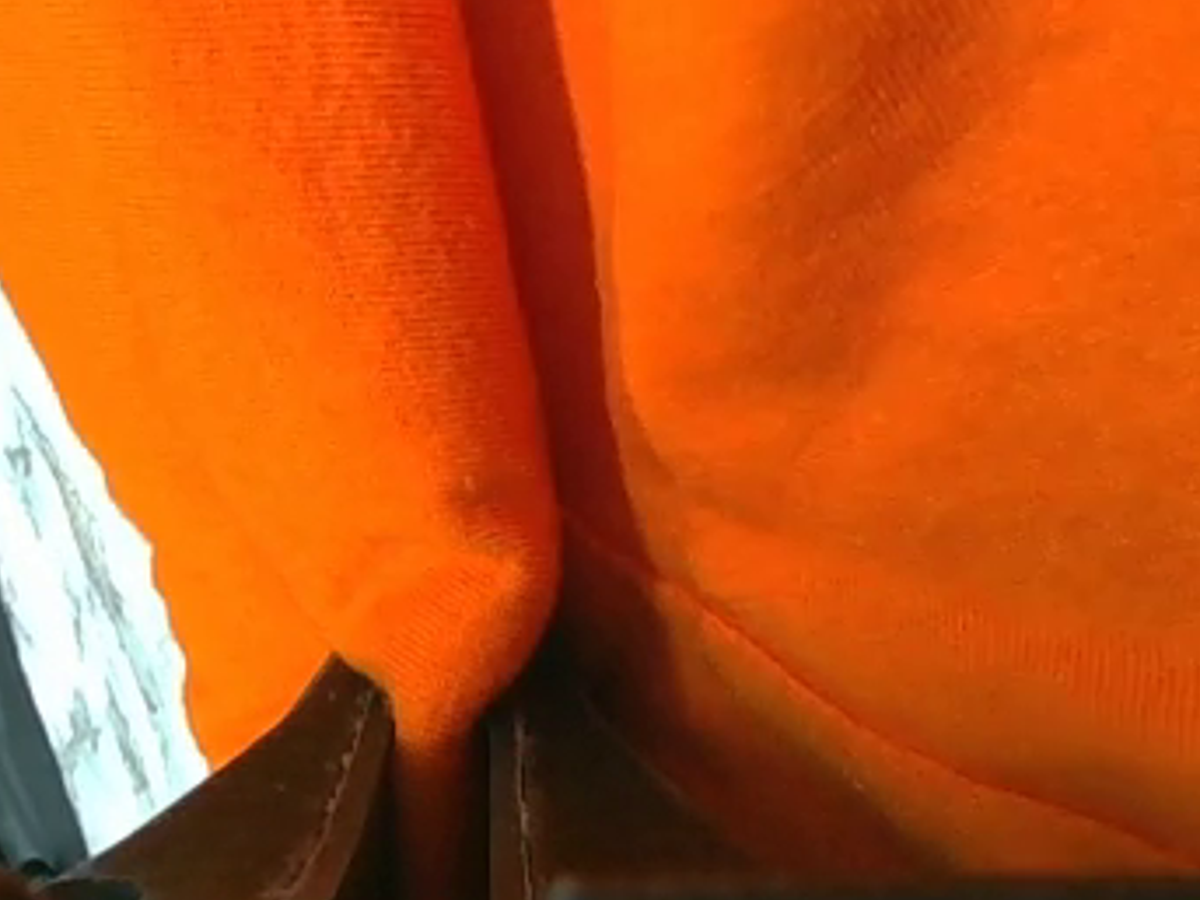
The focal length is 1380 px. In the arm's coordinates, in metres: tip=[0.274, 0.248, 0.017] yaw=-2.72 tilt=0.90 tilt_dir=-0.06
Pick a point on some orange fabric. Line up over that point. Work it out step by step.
Orange fabric: at (921, 141)
Where the gripper would land: (466, 634)
Error right in the image ~ 0.051 m
Error up in the image ~ 0.065 m
Image right, in the arm's axes = (cos(yaw), sin(yaw)) = (cos(-2.72), sin(-2.72)) = (-0.912, -0.409)
Image up, in the arm's axes = (-sin(yaw), cos(yaw)) = (0.409, -0.912)
Move = error right * image right + error up * image up = 0.051 * (-0.912, -0.409) + 0.065 * (0.409, -0.912) = (-0.020, -0.080) m
Goal = tip + move = (0.274, 0.248) + (-0.020, -0.080) = (0.254, 0.168) m
Distance to move = sqrt((-0.020)**2 + (-0.080)**2) = 0.082 m
Lined up before moving (within 0.02 m)? 0.082 >= 0.02, so no
